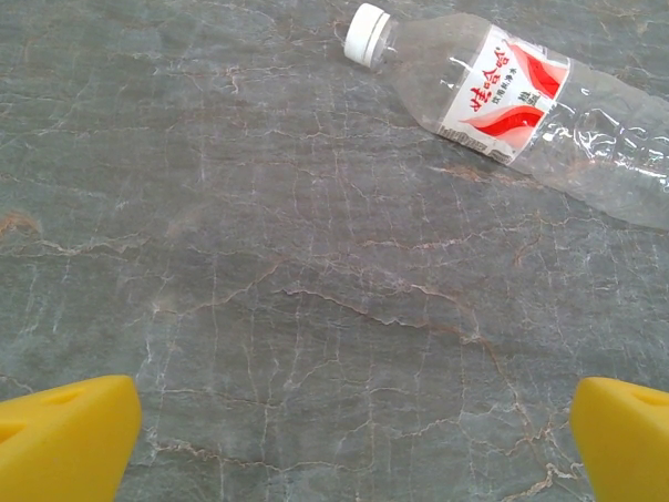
Operator: aligned with the red-and-white label within 0.05m?
Robot: no
Operator: What is the full left/right, up/down, forward/back move of the jaws toward the white-capped bottle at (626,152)? Measure in m. Round it.
Robot: right by 0.14m, up by 0.01m, forward by 0.16m
Operator: Report the depth value at the red-and-white label. Measure in m. Round it.
Robot: 0.22m
